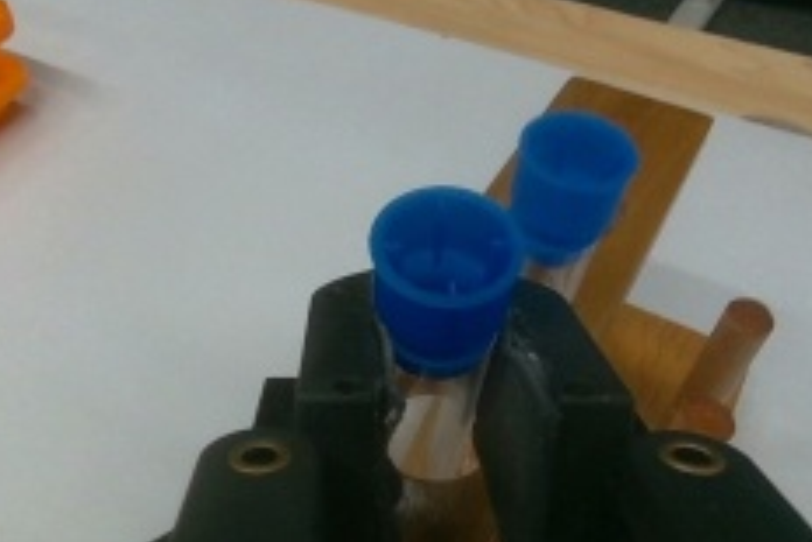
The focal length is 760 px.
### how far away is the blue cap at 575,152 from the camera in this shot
About 0.09 meters.

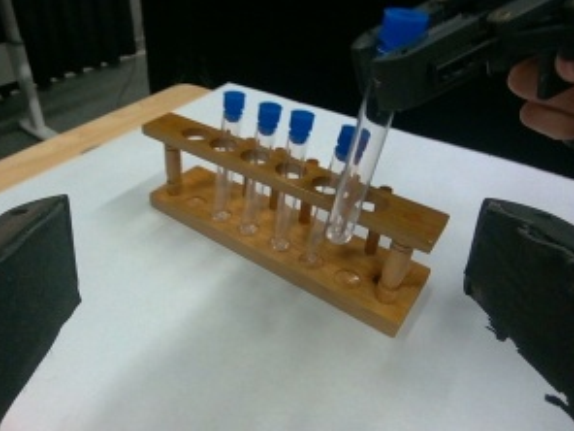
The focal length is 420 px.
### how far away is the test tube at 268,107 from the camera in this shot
About 0.29 meters.

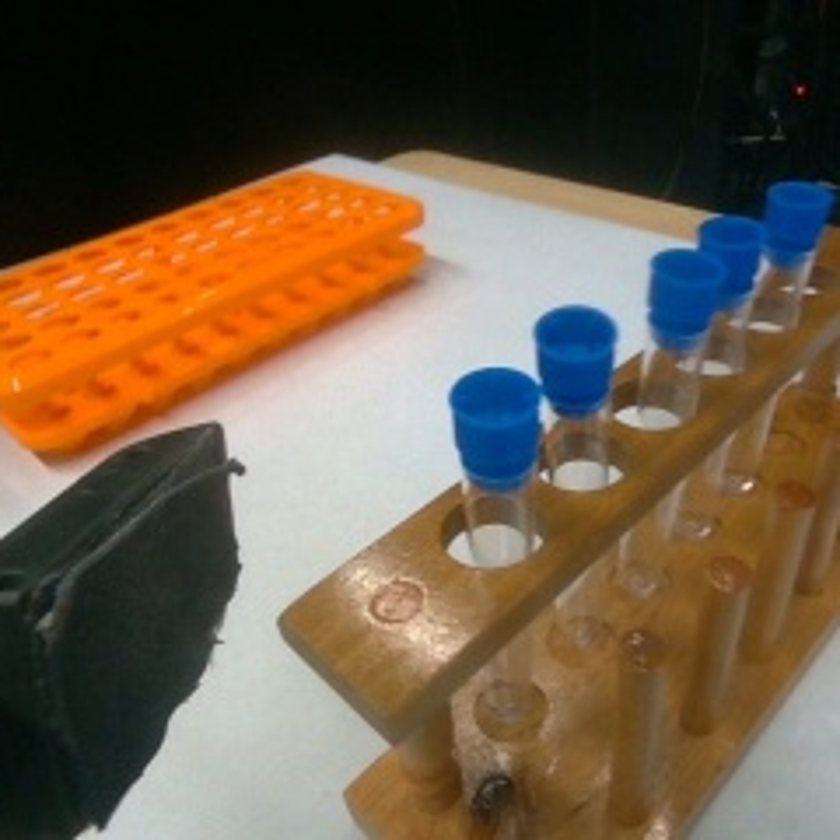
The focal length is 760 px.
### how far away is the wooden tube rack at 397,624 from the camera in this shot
About 0.14 meters.

